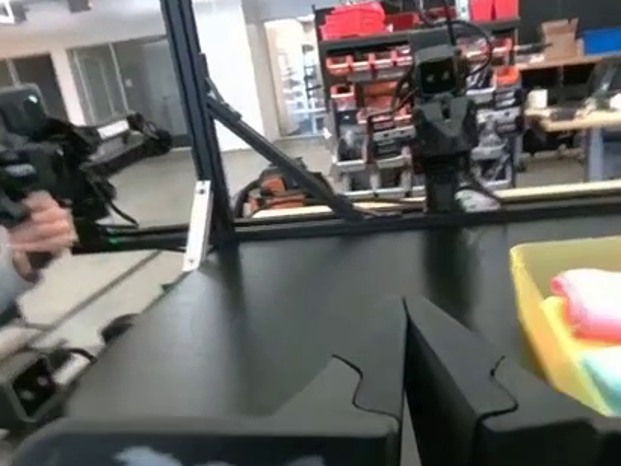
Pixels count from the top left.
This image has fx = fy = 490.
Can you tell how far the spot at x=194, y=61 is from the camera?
The spot at x=194, y=61 sits about 73.4cm away.
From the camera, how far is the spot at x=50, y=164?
The camera is 74.8cm from the spot at x=50, y=164.
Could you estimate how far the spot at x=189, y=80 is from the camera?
Looks like 73.9cm.
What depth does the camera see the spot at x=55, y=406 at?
I'd estimate 43.8cm.
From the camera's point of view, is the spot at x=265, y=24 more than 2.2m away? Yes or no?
Yes
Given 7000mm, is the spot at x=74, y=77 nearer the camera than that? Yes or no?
Yes
